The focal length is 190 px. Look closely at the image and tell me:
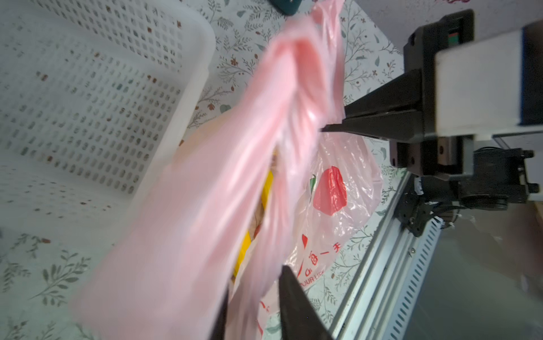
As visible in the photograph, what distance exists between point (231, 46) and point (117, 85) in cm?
19.5

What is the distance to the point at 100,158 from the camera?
10.31 inches

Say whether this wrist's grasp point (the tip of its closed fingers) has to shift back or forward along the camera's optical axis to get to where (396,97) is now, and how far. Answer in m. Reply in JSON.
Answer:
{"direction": "forward", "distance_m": 0.034}

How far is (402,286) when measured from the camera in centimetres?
36.3

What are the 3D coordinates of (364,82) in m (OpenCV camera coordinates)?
(0.237, -0.179, 0.421)

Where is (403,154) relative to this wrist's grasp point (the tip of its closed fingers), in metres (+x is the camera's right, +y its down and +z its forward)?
(0.126, -0.062, 0.069)

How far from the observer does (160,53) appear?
273mm

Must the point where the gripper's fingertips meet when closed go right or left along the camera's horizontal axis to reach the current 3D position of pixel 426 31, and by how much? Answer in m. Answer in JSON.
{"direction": "right", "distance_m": 0.103}

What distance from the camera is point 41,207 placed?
0.199m

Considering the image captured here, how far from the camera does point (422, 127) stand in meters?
0.121

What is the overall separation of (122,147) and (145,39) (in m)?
0.143

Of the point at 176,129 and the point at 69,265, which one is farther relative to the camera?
the point at 69,265

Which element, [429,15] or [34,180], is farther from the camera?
[429,15]

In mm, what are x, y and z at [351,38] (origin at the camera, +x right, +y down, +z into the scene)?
(212, -278, 432)

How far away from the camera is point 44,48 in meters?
0.267

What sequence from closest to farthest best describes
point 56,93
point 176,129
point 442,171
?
point 442,171 → point 176,129 → point 56,93

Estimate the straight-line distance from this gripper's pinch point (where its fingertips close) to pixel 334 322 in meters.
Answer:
0.317

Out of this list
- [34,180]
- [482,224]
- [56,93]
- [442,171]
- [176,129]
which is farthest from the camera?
[482,224]

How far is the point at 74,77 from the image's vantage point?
0.272m

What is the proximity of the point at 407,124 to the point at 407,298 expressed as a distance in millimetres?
399

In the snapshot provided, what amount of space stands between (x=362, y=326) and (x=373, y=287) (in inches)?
2.49

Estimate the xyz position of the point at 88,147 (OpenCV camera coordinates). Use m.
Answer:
(-0.233, -0.027, 0.261)

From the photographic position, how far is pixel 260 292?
3.55 inches

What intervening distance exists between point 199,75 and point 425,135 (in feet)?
0.699

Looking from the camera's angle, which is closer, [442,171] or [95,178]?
[442,171]

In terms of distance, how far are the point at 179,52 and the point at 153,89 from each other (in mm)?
72

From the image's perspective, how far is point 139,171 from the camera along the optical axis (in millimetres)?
271
